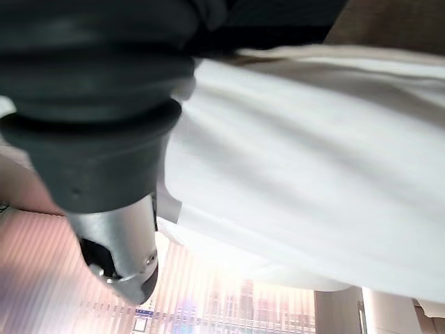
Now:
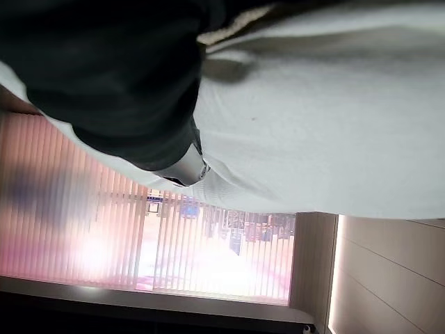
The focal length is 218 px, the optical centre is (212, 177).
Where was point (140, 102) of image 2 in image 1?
moved
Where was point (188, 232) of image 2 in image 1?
out of view
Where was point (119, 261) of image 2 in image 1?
out of view
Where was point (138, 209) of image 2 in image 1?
[121, 325]
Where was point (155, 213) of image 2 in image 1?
[142, 333]
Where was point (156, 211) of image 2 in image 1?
[142, 329]
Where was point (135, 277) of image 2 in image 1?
out of view
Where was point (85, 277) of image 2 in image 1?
out of view
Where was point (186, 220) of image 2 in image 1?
out of view
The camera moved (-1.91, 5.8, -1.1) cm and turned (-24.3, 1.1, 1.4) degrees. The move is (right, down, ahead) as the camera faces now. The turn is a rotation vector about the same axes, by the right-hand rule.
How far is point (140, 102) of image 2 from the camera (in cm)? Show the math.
Same point in image 1: it moved, so can't triangulate
Depth: about 10.8 cm
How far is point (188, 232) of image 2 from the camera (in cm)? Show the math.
Same point in image 1: out of view, so can't triangulate
Depth: about 164.0 cm
